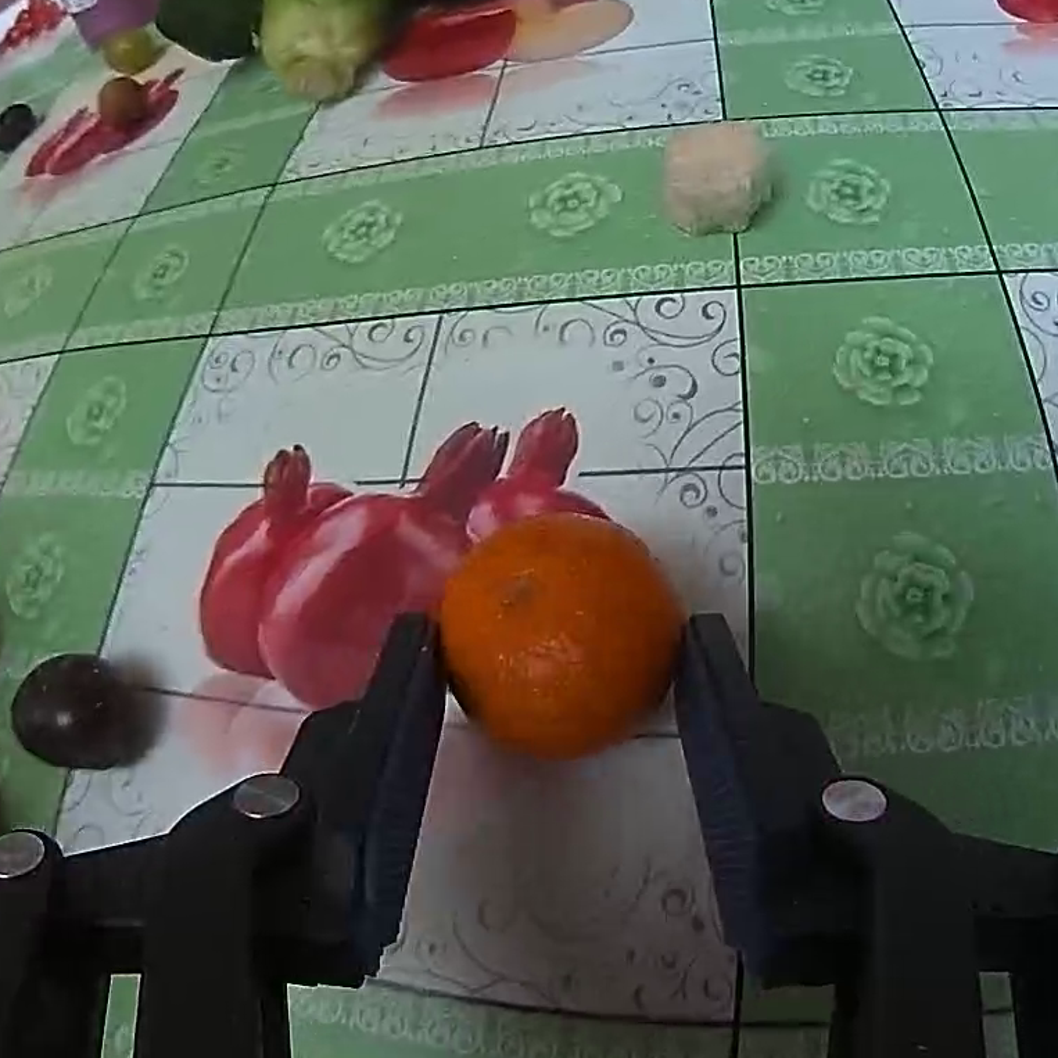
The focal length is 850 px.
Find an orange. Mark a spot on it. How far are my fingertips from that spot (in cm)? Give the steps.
Where the fingertips would meet: at (556, 651), depth ≈ 12.9 cm
Orange: at (560, 632), depth ≈ 10.5 cm
Forward = object depth - fingertip depth = 10.5 - 12.9 = -2.4 cm
Right of the fingertips ≈ 0.0 cm
Down from the fingertips ≈ -0.9 cm
Distance = √(forward² + right² + down²) = √((-2.4)² + 0.0² + (-0.9)²) = 2.6 cm
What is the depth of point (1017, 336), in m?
0.15
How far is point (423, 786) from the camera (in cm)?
9.7
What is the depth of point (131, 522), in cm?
18.1
